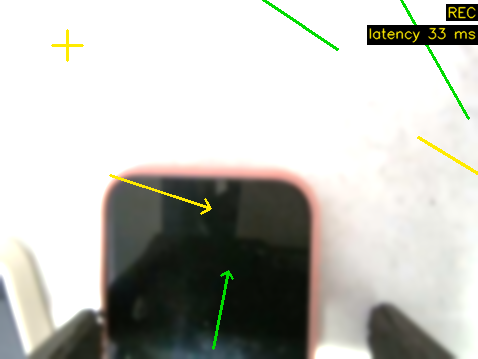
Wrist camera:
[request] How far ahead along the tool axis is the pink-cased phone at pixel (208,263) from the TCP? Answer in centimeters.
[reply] 0.8 cm
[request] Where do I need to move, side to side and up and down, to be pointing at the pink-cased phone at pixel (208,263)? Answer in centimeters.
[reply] 0.9 cm left / 1.8 cm up
